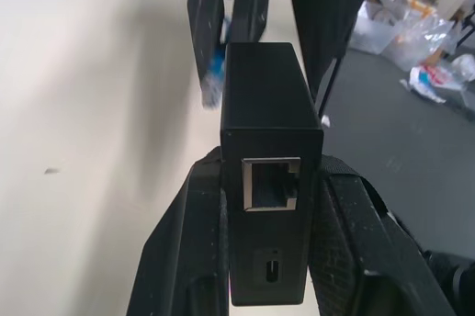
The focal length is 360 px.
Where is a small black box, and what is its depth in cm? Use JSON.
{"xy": [271, 129], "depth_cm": 7.4}
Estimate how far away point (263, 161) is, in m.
0.07
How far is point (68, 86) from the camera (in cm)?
24.3
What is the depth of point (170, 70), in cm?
29.5
